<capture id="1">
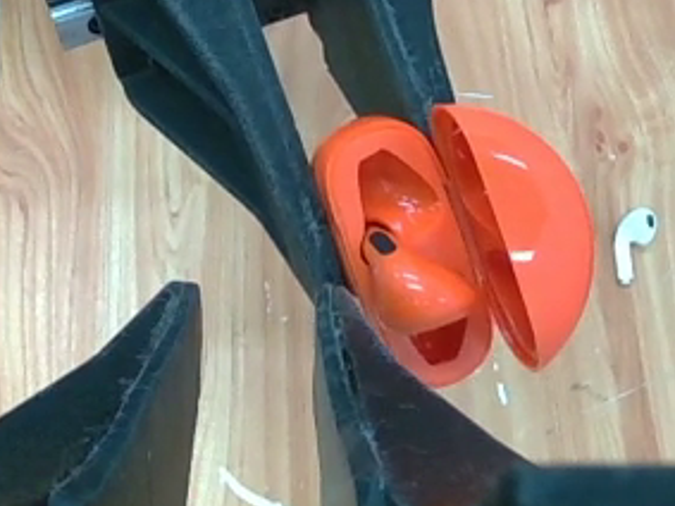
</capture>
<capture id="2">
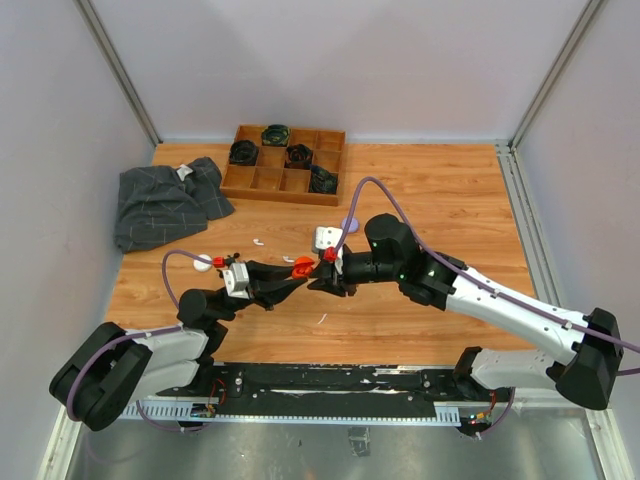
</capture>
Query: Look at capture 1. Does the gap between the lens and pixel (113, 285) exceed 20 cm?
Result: Yep.
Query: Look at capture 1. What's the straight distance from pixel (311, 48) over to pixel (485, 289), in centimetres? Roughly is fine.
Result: Straight line: 28 cm.
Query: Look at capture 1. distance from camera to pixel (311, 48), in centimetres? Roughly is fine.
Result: Maybe 42 cm.
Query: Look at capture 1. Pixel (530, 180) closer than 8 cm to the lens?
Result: Nope.
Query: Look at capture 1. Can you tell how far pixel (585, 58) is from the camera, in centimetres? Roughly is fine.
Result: 43 cm.
